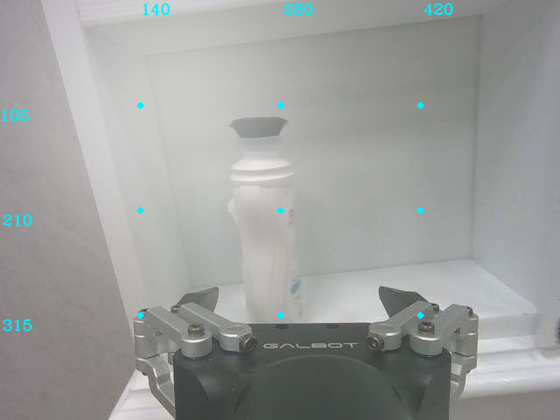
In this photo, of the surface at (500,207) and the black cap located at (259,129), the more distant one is the surface at (500,207).
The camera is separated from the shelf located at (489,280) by 279 mm.
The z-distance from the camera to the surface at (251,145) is 204 mm.
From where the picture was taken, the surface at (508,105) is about 244 mm away.
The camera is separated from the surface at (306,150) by 297 mm.
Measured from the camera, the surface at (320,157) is 299 mm away.
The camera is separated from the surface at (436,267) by 312 mm.
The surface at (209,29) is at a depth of 220 mm.
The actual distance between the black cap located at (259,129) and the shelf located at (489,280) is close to 225 mm.
